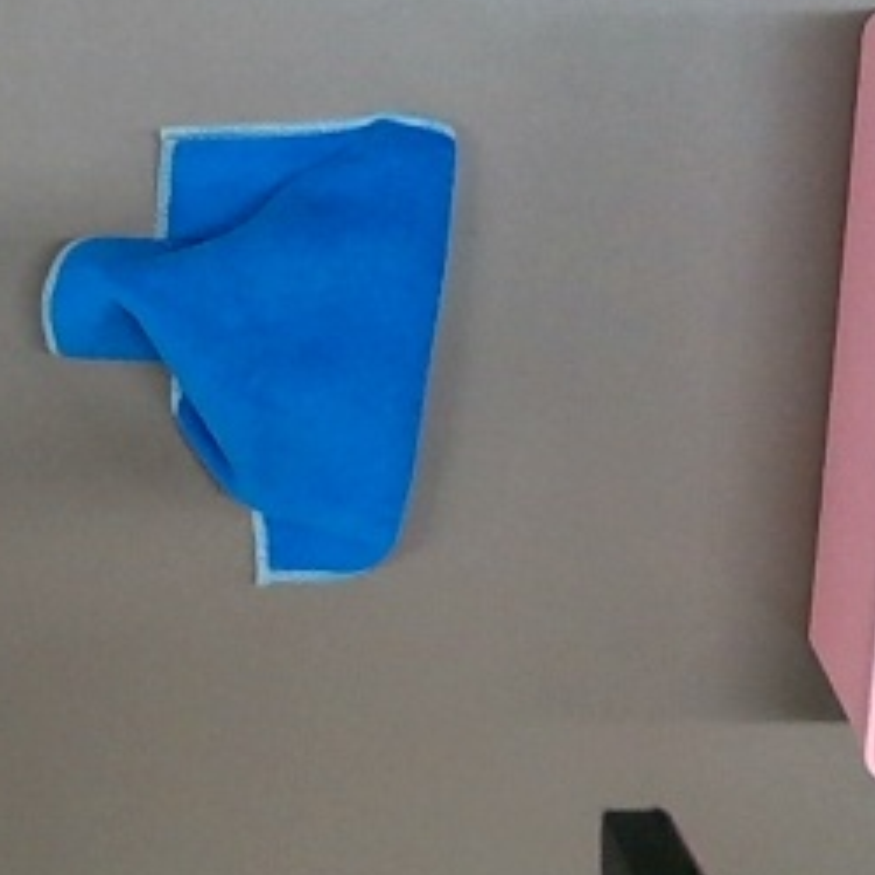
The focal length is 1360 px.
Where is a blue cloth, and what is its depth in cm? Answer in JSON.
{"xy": [285, 285], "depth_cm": 57.7}
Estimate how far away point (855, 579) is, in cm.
57.4
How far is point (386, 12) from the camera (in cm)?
59.2
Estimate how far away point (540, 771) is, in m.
0.67
